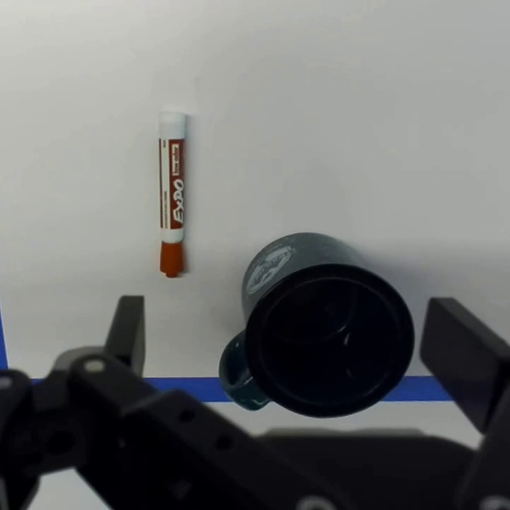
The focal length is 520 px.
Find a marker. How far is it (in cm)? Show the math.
Position in the image: (172, 121)
Endpoints: (170, 277), (172, 112)
Span in the image = √((172 - 170)² + (277 - 112)²) = 165 px
Actual span ≈ 12.1 cm
Distance from the camera = focal length × actual span / span in the image = 520 × 12.1 / 165 = 38.1 cm
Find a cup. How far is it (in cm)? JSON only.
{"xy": [320, 353], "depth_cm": 38.4}
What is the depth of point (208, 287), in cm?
40.9
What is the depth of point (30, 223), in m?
0.40
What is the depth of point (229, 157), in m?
0.38
